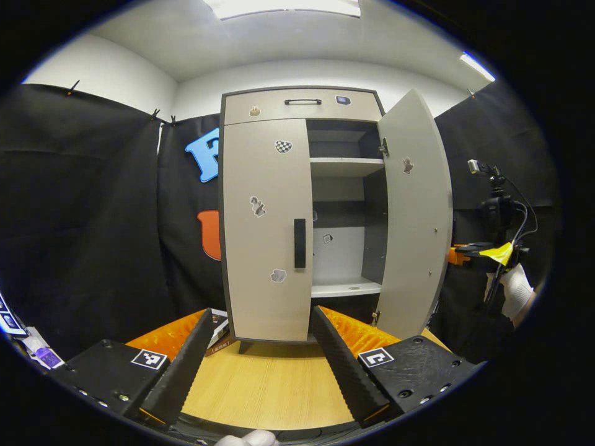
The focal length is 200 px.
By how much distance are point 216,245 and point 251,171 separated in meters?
0.617

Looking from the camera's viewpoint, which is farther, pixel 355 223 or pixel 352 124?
pixel 355 223

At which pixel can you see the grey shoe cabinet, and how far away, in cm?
(300, 106), 51.8 cm

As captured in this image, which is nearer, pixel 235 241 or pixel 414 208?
pixel 414 208

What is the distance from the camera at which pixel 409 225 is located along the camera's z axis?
42.5 cm

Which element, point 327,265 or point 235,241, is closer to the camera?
point 235,241

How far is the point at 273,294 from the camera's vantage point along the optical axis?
1.784ft

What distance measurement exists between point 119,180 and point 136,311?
0.766 meters

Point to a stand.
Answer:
[494,204]

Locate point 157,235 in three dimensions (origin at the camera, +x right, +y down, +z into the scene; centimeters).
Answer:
(-75.2, 7.7, 87.5)

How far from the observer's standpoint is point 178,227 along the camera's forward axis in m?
0.947

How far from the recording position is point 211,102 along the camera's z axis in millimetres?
1257

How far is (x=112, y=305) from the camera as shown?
53.4 cm

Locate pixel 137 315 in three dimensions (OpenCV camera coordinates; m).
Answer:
(-0.789, 0.549, 0.659)

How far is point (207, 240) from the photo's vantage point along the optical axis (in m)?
0.970

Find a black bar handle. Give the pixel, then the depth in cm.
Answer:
(300, 243), 51.2 cm

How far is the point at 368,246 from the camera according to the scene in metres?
0.764

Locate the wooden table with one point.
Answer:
(269, 384)

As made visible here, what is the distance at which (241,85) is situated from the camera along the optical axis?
4.175 feet

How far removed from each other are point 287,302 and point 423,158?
1.817 ft

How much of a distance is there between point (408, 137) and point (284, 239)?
440 mm
